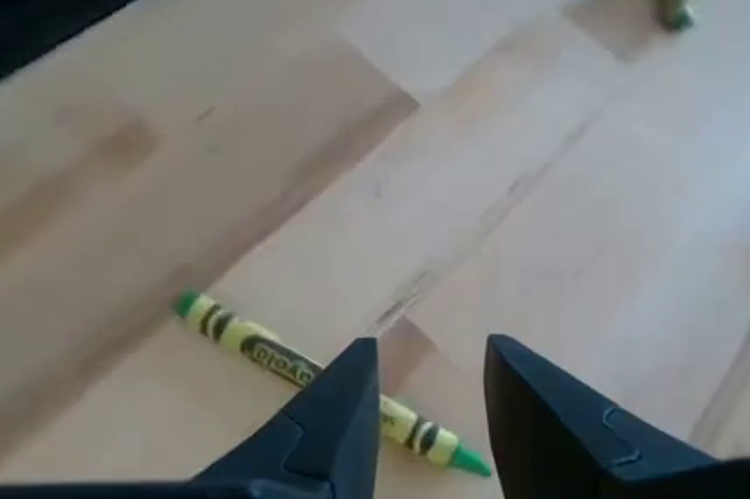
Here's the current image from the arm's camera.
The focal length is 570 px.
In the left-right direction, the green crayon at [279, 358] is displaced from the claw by 0.04 meters left.
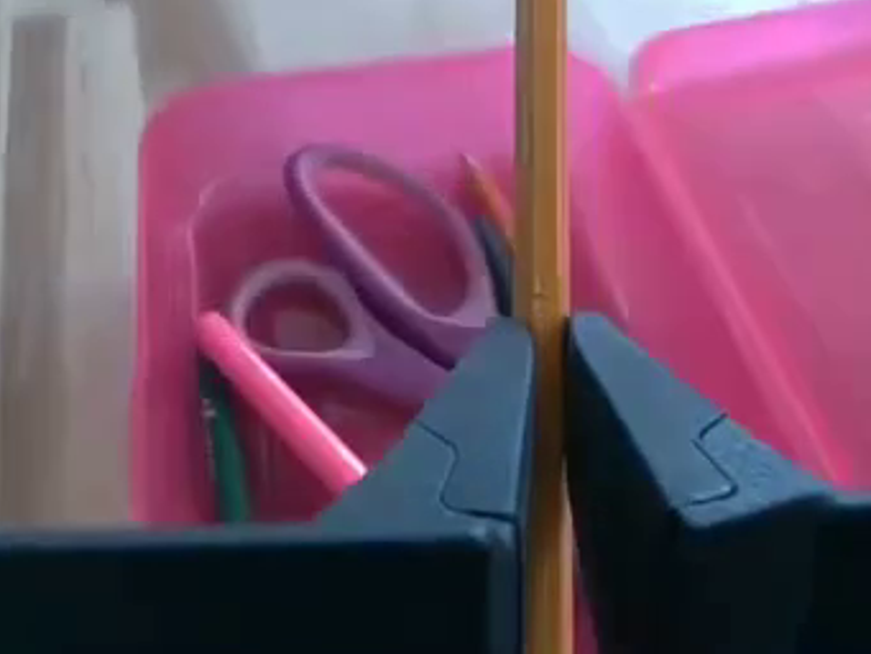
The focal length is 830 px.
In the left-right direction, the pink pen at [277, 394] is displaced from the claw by 0.06 meters left.
